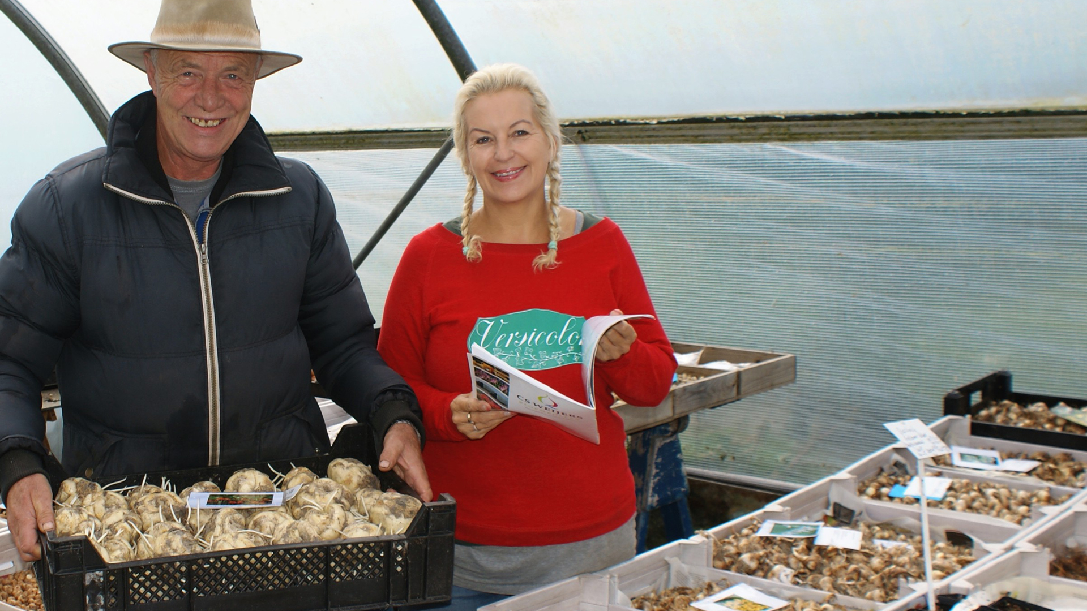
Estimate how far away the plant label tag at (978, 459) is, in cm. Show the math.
Edge pixels: (951, 455), (1000, 461)
Actual size ≈ 18.9 cm
Apparent size = sqrt((1000 - 951)^2 + (461 - 455)^2) = 49 px
Focal length ≈ 930 px
Distance from the camera = focal length * actual size / apparent size = 930 * 18.9 / 49 = 358.7 cm
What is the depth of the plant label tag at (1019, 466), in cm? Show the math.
Edge pixels: (998, 464), (1036, 467)
Actual size ≈ 14.1 cm
Apparent size = sqrt((1036 - 998)^2 + (467 - 464)^2) = 38 px
Distance from the camera = focal length * actual size / apparent size = 930 * 14.1 / 38 = 345.1 cm
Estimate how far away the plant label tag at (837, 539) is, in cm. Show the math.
Edge pixels: (817, 535), (861, 540)
Actual size ≈ 13.1 cm
Apparent size = sqrt((861 - 817)^2 + (540 - 535)^2) = 44 px
Distance from the camera = focal length * actual size / apparent size = 930 * 13.1 / 44 = 276.9 cm
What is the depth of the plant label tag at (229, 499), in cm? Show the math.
Edge pixels: (186, 499), (283, 499)
Actual size ≈ 18.3 cm
Apparent size = 283 - 186 = 97 px
Distance from the camera = focal length * actual size / apparent size = 930 * 18.3 / 97 = 175.5 cm
